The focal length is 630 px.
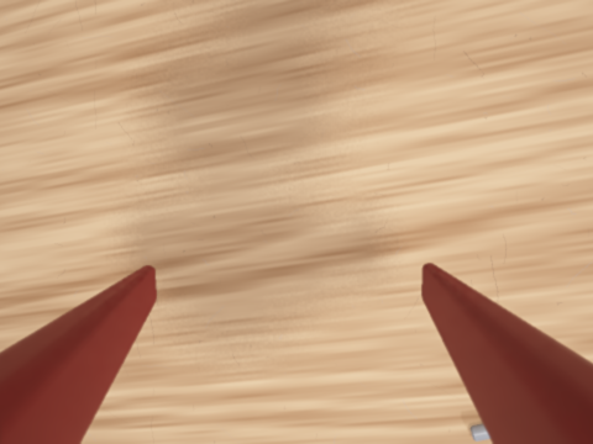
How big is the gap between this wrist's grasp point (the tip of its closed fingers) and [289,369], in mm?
163

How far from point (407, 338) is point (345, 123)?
0.346 ft

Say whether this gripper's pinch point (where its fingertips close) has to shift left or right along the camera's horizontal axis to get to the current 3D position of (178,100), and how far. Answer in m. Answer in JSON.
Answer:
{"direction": "left", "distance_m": 0.057}

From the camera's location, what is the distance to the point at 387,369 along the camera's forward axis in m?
0.304

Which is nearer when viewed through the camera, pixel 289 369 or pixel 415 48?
pixel 415 48

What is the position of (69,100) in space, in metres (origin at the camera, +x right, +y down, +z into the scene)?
(-0.118, -0.064, 0.330)

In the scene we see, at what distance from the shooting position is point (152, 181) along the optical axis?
0.323 meters

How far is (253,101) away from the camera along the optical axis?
30.8 cm

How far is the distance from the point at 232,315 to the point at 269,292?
0.075 feet

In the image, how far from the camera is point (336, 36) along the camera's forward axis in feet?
0.972

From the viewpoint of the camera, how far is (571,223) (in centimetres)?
28.0

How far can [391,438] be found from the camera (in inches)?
12.07

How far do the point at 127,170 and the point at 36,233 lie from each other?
0.212 ft

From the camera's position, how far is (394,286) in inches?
11.81

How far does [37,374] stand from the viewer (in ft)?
0.298

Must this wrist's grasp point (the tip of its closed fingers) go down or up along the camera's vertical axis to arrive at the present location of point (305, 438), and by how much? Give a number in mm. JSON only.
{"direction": "down", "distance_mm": 93}

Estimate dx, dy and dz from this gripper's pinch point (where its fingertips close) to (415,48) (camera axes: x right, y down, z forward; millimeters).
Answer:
(56, -94, 126)

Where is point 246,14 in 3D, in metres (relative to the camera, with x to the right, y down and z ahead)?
(-0.024, -0.100, 0.305)

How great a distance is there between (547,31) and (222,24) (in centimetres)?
14.9

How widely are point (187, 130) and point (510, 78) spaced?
154 mm

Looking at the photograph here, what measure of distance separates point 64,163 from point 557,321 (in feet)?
0.838

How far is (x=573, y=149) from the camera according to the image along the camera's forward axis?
0.911 ft

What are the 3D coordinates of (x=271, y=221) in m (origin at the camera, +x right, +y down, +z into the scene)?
(-0.012, 0.000, 0.311)

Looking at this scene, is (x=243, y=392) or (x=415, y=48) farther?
(x=243, y=392)
